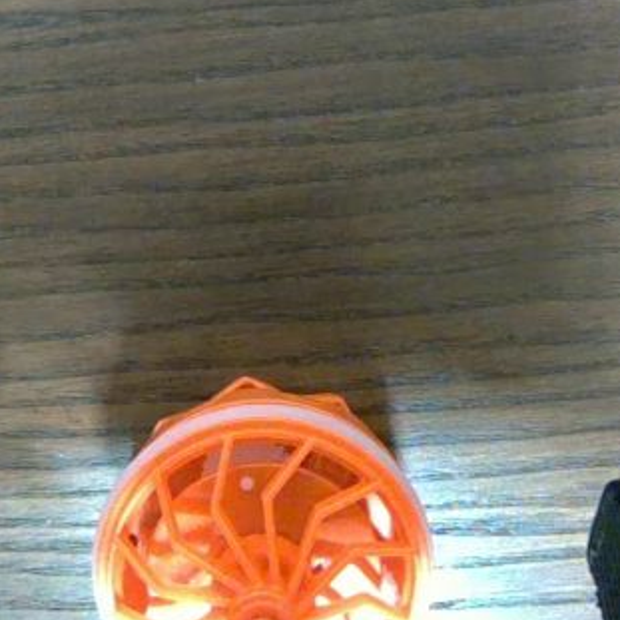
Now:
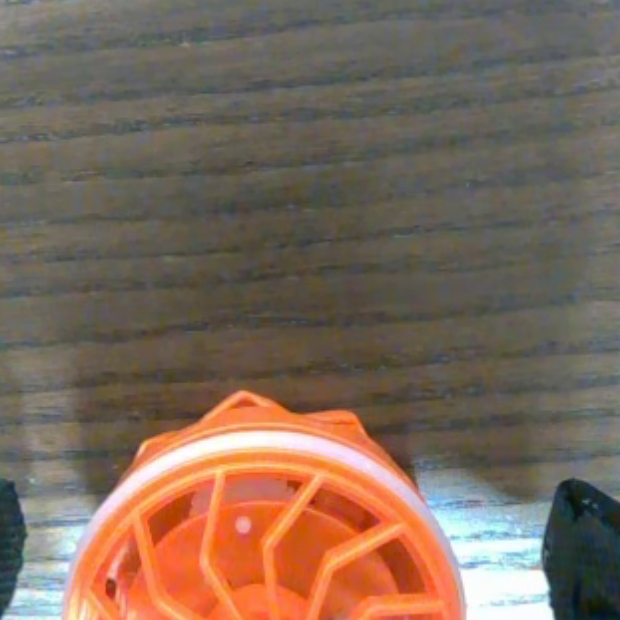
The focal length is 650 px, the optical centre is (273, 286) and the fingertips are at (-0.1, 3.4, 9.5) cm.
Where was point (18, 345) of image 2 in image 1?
[48, 337]
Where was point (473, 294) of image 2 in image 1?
[444, 293]
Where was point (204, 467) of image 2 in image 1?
[213, 434]
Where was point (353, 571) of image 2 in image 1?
[338, 521]
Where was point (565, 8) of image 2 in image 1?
[518, 52]
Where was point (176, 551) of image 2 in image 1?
[191, 504]
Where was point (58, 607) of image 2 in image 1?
[84, 565]
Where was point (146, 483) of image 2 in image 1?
[164, 448]
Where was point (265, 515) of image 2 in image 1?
[265, 474]
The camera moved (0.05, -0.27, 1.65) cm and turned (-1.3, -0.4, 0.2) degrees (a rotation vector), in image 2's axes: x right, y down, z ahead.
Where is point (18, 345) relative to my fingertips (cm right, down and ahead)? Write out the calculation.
In image 1: (48, 337)
Lens distortion: small
Without the rotation = (48, 337) rotated by (1.3, 0.4, -0.2) degrees = (54, 323)
Disparity in x = 54 − 18 = 36 px
Pixels from centre = 54 − 273 = -219 px
Depth = (focal length × move right − pixels from centre × move ahead) ÷ disparity = (650 × 0.05 − (-219) × 1.65) ÷ 36 = (32.5 − (-361.35)) ÷ 36 = 393.85 ÷ 36 = 10.9 cm
Right of the camera = (x − centre x) × depth ÷ focal length = (18 − 273) × 10.9 ÷ 650 = -4.3 cm
Down from the camera = (y − centre y) × depth ÷ focal length = (345 − 286) × 10.9 ÷ 650 = 1.0 cm
From the fingertips = (right, down, depth) − fingertips = (-4.3, 1.0, 10.9) − (-0.1, 3.4, 9.5) = (-4.2, -2.4, 1.4) cm
Would closing now pinch that exact spot? no
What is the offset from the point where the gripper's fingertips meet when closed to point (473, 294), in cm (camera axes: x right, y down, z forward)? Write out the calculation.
In image 1: (444, 293)
Lens distortion: small
Without the rotation = (444, 293) rotated by (1.3, 0.4, -0.2) degrees = (449, 278)
Disparity in x = 449 − 473 = -24 px
Pixels from centre = 449 − 273 = 176 px
Depth = (focal length × move right − pixels from centre × move ahead) ÷ disparity = (650 × 0.05 − 176 × 1.65) ÷ (-24) = (32.5 − 290.4) ÷ (-24) = -257.9 ÷ (-24) = 10.7 cm
Right of the camera = (x − centre x) × depth ÷ focal length = (473 − 273) × 10.7 ÷ 650 = 3.3 cm
Down from the camera = (y − centre y) × depth ÷ focal length = (294 − 286) × 10.7 ÷ 650 = 0.1 cm
From the fingertips = (right, down, depth) − fingertips = (3.3, 0.1, 10.7) − (-0.1, 3.4, 9.5) = (3.4, -3.3, 1.2) cm
Would closing now pinch that exact spot? no
